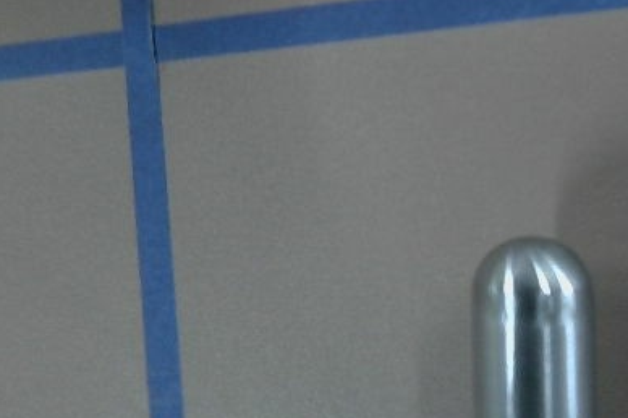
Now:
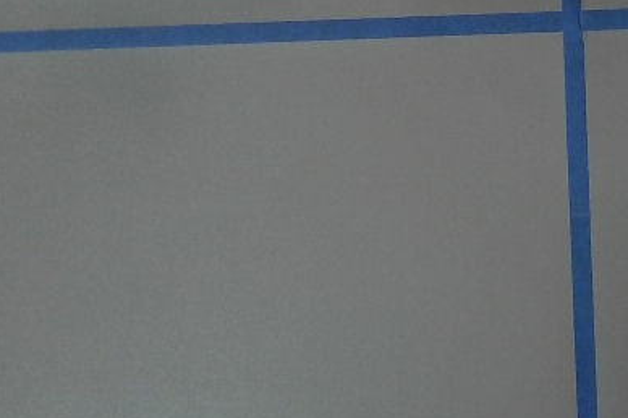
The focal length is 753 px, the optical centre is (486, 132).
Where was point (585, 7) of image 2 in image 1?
[159, 20]
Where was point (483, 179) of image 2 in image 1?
[14, 333]
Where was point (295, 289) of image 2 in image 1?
out of view
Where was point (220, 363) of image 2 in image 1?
out of view
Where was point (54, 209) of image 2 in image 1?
out of view
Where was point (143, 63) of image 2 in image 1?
out of view
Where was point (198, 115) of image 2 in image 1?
out of view
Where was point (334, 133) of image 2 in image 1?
out of view
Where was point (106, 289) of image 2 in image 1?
out of view
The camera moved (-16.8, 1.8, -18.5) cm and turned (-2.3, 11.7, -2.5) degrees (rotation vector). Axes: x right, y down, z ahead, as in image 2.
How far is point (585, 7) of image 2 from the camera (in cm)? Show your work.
In image 1: (159, 20)
Lens distortion: small
Corrected for the turn = (159, 20) rotated by (2.3, -11.7, 2.5) degrees = (-41, -47)
Shift in x = -41 − 585 = -626 px
Pixels from centre = -41 − 486 = -527 px
Depth = (focal length × move right − pixels from centre × move ahead) / shift = (753 × (-16.8) − (-527) × (-18.5)) / (-626) = (-12650.4 − 9749.5) / (-626) = -22399.9 / (-626) = 35.8 cm
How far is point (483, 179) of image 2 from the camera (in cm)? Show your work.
In image 1: (14, 333)
Lens distortion: small
Corrected for the turn = (14, 333) rotated by (2.3, -11.7, 2.5) degrees = (-238, 305)
Shift in x = -238 − 483 = -721 px
Pixels from centre = -238 − 486 = -724 px
Depth = (focal length × move right − pixels from centre × move ahead) / shift = (753 × (-16.8) − (-724) × (-18.5)) / (-721) = (-12650.4 − 13394) / (-721) = -26044.4 / (-721) = 36.1 cm
